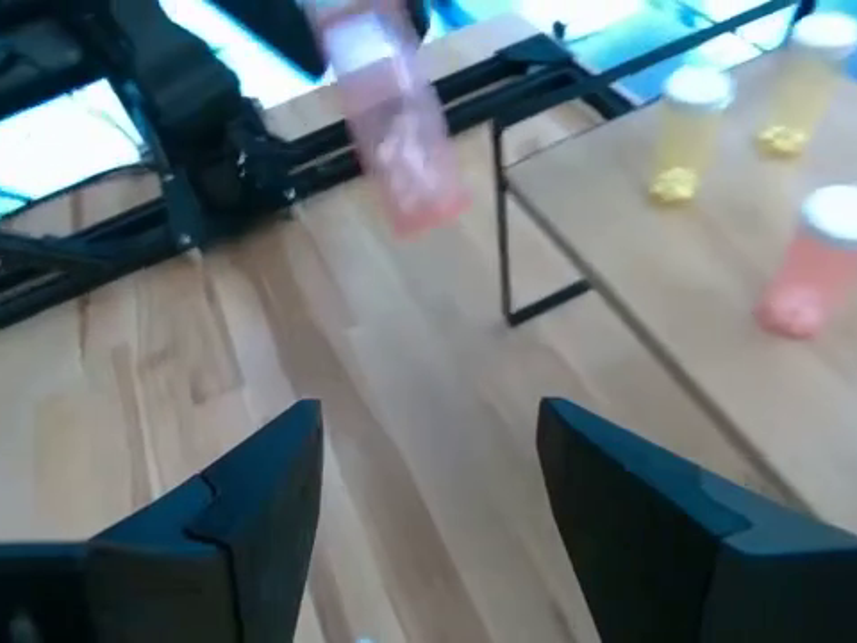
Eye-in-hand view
> What's the along-axis gap between the gripper tips and the pink bottle at column 850, row 217?
roughly 10.1 centimetres
> I want to know how far the yellow bottle at column 827, row 34 is from the camera.
roughly 25.2 centimetres
> For alignment with the yellow bottle at column 827, row 34, how much vertical motion in the tool frame does the gripper need?
up 8.5 centimetres
> Calculate the end-effector-frame translation, excluding approach, that aligns the gripper with the pink bottle at column 850, row 217.
right 14.9 centimetres and up 2.0 centimetres
> Based on this wrist cam shot, is the yellow bottle at column 827, row 34 left of where the TCP is now?
no
